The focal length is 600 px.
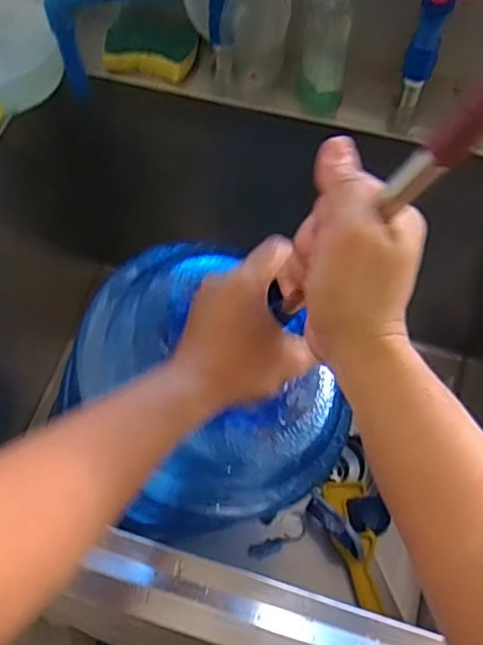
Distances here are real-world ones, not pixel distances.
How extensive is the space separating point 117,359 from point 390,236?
9.97 inches

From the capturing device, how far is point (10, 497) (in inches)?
11.42

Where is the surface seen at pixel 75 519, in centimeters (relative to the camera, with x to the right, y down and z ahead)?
(-8.8, 10.4, 30.6)

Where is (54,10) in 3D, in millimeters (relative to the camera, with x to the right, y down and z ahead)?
(-176, -290, 591)

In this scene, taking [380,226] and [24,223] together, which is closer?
[380,226]

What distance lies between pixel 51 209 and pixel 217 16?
0.302 metres

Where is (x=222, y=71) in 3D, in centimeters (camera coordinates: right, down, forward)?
(-2.2, -26.8, 68.2)

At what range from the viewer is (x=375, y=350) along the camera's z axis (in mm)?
310

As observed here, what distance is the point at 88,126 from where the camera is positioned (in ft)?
2.475

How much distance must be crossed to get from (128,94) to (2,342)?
345 mm

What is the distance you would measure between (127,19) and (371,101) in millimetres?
285

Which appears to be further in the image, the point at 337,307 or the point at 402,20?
the point at 402,20

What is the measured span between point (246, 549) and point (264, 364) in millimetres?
497

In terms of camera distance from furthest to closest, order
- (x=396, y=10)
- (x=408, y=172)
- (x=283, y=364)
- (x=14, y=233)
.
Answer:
(x=14, y=233), (x=396, y=10), (x=283, y=364), (x=408, y=172)

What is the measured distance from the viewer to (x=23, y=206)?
2.423ft

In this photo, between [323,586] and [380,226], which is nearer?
[380,226]

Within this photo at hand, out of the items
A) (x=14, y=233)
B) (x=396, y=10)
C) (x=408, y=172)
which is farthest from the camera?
(x=14, y=233)

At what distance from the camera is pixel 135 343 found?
0.484 meters

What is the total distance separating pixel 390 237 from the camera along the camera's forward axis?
1.028 feet

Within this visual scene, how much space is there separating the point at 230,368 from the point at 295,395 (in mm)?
119

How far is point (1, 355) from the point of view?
0.767 metres

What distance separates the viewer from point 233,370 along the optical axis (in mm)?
396

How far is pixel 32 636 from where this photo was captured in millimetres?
1074
